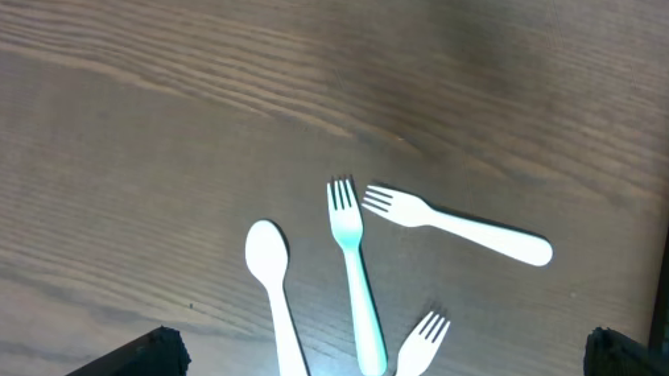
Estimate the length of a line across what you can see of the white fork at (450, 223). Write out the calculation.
Actual size ≈ 16.3 cm
Edge pixels: (364, 197), (552, 254)
Size in the image = √((552 - 364)² + (254 - 197)²) = 196 px
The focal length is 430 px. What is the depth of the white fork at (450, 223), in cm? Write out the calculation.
Depth = focal length · actual size / size in the image = 430 · 16.3 / 196 = 35.8 cm
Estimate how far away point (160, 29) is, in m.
0.388
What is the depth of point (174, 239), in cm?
36.1
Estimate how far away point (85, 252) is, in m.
0.360
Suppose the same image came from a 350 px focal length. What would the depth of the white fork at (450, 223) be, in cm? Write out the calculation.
Depth = focal length · actual size / size in the image = 350 · 16.3 / 196 = 29.1 cm
